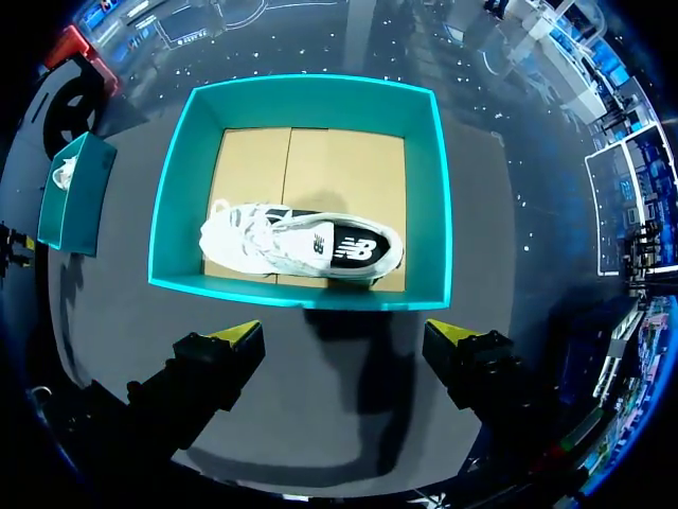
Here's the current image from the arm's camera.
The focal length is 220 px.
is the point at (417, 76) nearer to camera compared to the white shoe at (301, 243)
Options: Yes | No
No
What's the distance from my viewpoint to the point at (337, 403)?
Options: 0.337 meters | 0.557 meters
0.337 meters
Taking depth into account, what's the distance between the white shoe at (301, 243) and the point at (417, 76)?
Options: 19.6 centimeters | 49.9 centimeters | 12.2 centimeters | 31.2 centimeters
49.9 centimeters
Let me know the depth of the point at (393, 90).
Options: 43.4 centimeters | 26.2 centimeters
26.2 centimeters
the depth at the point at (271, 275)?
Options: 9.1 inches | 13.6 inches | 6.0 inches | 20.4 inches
13.6 inches
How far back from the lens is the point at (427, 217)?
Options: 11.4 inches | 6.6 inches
11.4 inches
